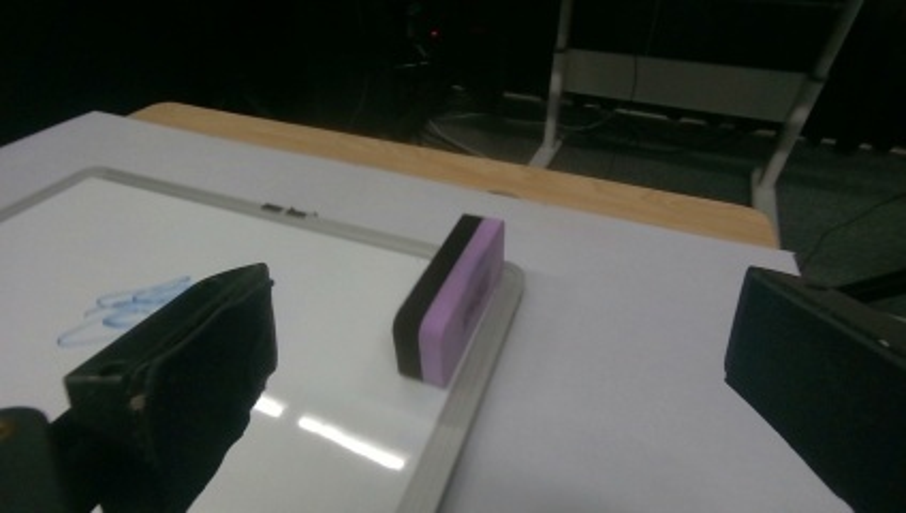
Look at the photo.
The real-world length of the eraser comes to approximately 0.111 m.
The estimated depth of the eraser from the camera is 0.249 m.
